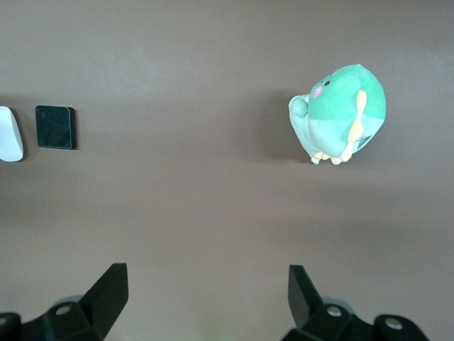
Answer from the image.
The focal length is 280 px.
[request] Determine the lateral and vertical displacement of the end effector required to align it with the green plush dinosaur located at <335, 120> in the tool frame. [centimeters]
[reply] 15.4 cm to the right / 10.4 cm up
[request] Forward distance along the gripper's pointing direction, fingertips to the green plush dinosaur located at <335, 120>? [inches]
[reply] 8.3 in
